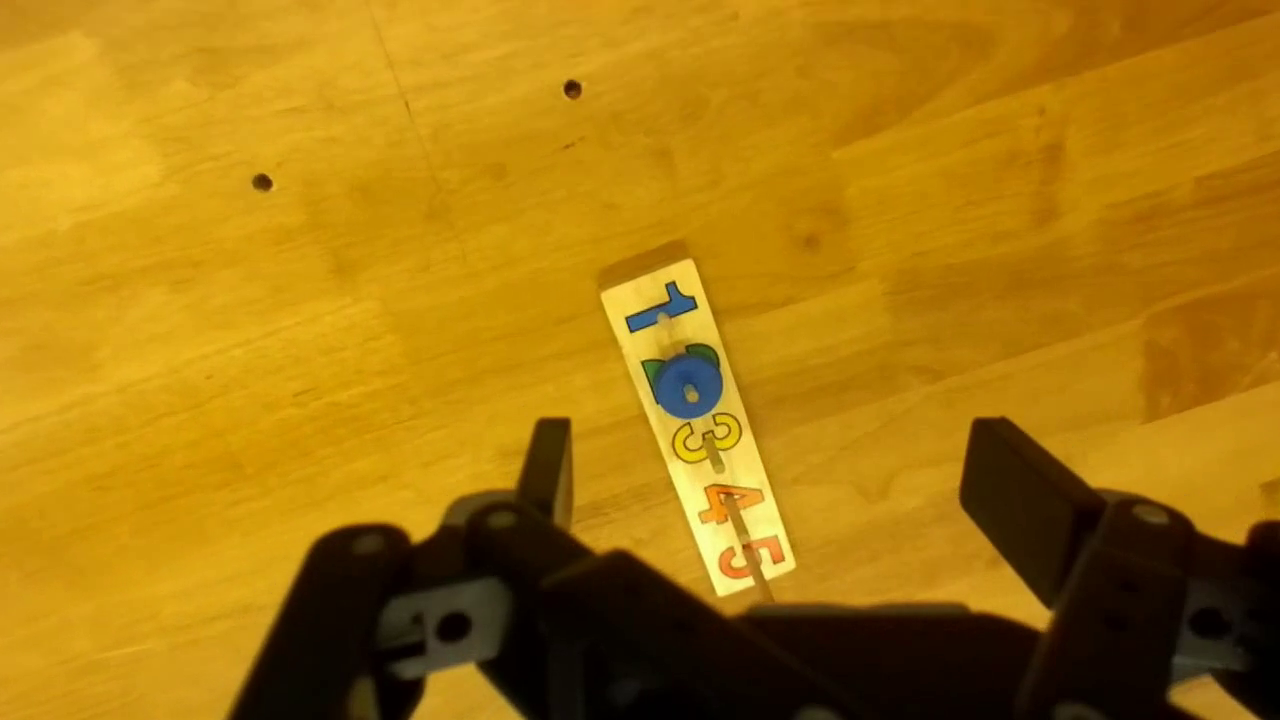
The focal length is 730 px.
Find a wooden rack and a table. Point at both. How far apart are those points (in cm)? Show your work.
Wooden rack: pixel (698, 422), depth ≈ 42.8 cm
Table: pixel (242, 361), depth ≈ 39.3 cm
Gap across the image ≈ 24.9 cm
Depth gap = 42.8 - 39.3 = 3.5 cm
Distance = sqrt(gap across the image^2 + depth gap^2) = sqrt(24.9^2 + 3.5^2) = 25.1 cm
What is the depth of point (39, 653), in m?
0.439
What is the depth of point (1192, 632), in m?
0.114
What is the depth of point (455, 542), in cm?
11.4
